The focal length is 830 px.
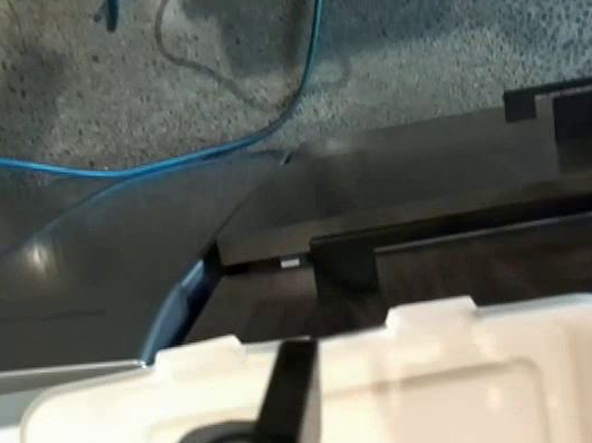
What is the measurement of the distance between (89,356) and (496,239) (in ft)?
0.728

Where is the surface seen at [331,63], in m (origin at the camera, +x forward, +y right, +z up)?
(1.130, 0.049, 0.209)

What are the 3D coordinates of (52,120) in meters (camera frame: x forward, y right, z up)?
(1.190, -0.328, 0.135)

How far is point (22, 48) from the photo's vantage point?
3.845 ft

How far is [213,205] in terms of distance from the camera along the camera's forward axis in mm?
716

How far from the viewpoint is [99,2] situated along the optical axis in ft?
3.763

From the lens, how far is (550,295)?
393mm

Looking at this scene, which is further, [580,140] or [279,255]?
[580,140]

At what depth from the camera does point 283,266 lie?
20.61 inches

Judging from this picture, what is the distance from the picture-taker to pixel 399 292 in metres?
0.442

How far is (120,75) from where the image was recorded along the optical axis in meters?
1.165

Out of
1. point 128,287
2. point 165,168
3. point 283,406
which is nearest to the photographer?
point 283,406

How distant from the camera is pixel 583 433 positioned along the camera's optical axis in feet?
1.065

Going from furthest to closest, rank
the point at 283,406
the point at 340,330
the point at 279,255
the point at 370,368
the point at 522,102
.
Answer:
the point at 522,102, the point at 279,255, the point at 340,330, the point at 370,368, the point at 283,406

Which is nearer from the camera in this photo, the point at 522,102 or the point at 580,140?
the point at 580,140

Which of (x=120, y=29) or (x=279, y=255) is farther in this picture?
(x=120, y=29)

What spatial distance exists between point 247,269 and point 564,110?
11.04 inches

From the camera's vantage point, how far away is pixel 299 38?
3.698 ft

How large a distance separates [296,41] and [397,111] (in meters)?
0.163

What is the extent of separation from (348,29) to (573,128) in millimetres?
541

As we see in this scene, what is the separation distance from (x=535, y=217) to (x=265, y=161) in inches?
22.27

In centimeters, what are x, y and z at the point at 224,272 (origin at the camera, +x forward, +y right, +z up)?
(54.1, -4.5, -3.4)

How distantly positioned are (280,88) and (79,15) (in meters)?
0.276
